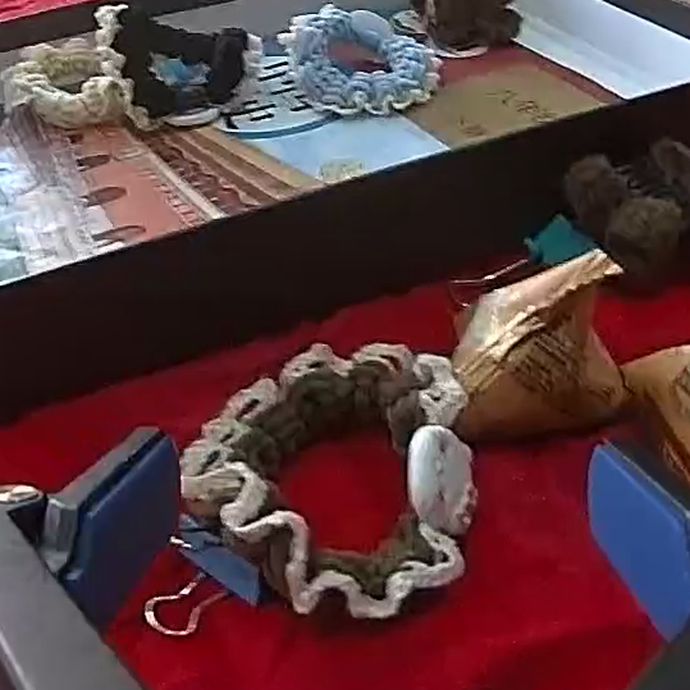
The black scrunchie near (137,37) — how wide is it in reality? The real-world width of the black scrunchie near (137,37) is close to 4.9 cm.
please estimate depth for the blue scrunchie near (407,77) In camera coordinates, the blue scrunchie near (407,77) has a depth of 37.9 cm.
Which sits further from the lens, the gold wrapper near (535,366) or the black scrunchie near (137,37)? For the black scrunchie near (137,37) versus the gold wrapper near (535,366), the deeper object is the black scrunchie.
